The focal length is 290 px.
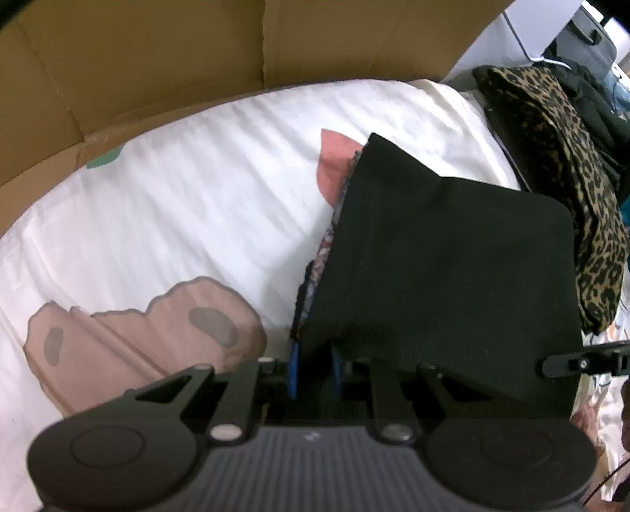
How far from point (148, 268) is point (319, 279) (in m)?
0.135

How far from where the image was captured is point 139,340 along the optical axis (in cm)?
18.1

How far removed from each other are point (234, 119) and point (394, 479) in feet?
0.914

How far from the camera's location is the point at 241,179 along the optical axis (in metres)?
0.218

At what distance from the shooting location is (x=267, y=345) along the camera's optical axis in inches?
7.42

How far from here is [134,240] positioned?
0.199m

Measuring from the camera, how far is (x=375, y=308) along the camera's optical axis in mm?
160

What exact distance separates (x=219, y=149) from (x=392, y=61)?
0.731 ft

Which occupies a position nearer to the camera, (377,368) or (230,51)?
(377,368)

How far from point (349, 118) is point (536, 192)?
0.212 m

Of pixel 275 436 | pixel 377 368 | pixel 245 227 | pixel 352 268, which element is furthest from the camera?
pixel 245 227

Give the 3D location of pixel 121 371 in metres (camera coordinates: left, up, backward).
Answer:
(0.144, -0.070, -0.173)

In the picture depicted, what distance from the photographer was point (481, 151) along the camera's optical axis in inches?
9.08

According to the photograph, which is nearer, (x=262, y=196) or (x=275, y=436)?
(x=275, y=436)

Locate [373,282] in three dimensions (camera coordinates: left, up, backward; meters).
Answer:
(-0.035, -0.003, -0.166)

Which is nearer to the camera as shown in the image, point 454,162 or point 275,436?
point 275,436

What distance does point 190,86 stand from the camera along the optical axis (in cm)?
22.7

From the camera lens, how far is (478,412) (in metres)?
0.062

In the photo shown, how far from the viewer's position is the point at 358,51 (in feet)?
0.768

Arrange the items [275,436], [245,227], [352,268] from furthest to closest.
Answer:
[245,227], [352,268], [275,436]

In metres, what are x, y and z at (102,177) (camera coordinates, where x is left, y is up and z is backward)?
(0.204, 0.097, -0.211)

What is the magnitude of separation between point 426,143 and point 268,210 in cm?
15.9

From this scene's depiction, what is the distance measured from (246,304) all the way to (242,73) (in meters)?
0.229
